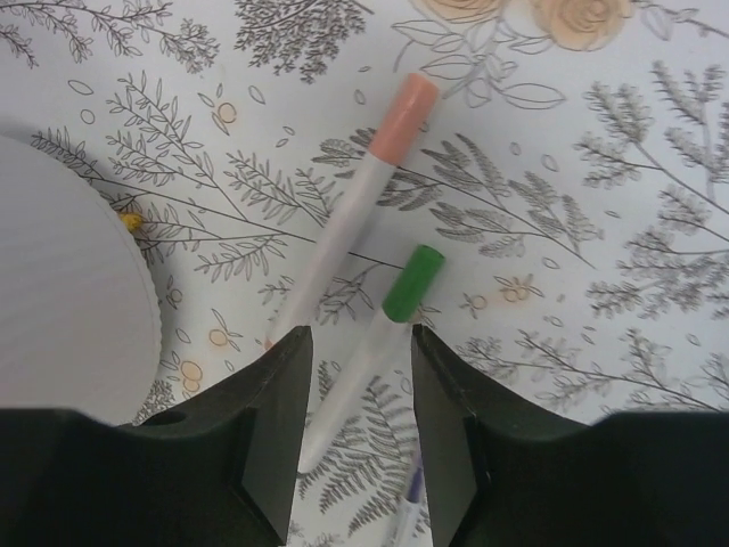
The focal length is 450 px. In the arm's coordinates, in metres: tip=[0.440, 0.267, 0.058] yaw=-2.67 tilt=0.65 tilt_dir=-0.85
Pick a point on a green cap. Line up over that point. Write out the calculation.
Green cap: pixel (414, 282)
Where the gripper would land: (378, 303)
Offset right in the image ≈ 0.015 m
Offset up in the image ≈ 0.012 m
Image right, in the arm's axes = (cos(yaw), sin(yaw)) = (cos(-2.67), sin(-2.67)) = (-0.891, -0.454)
Image up, in the arm's axes = (-sin(yaw), cos(yaw)) = (0.454, -0.891)
Move = offset right × image right + offset up × image up = 0.015 × (-0.891, -0.454) + 0.012 × (0.454, -0.891) = (-0.008, -0.018) m
Target = tip + move = (0.440, 0.267) + (-0.008, -0.018) = (0.432, 0.249) m
Distance to move = √((-0.008)² + (-0.018)²) = 0.01970 m
Already lined up (within 0.02 m)? 0.01970 < 0.02, so yes
